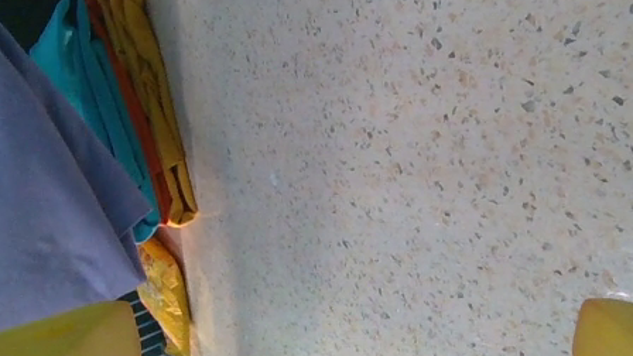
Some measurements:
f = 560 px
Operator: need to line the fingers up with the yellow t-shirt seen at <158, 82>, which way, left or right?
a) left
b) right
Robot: a
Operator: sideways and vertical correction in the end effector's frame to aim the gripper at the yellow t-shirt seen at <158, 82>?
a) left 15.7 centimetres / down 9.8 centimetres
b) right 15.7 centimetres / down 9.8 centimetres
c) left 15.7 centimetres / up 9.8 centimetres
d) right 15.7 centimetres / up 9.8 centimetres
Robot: a
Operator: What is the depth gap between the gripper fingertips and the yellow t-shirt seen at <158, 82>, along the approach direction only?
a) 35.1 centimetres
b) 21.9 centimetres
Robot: a
